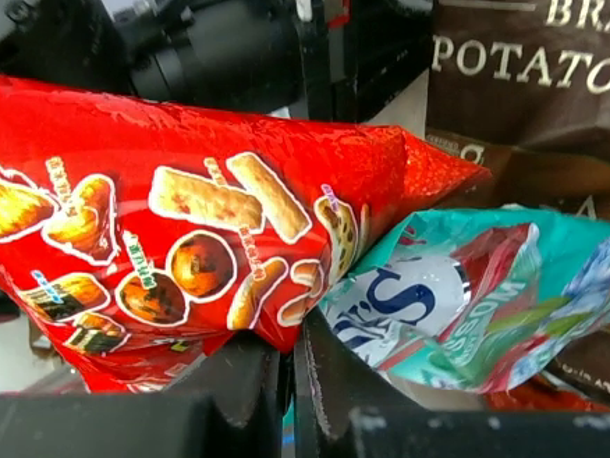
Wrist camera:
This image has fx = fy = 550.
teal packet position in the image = <492, 293>
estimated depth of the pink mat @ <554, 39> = not in frame
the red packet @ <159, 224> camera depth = 9.5 cm
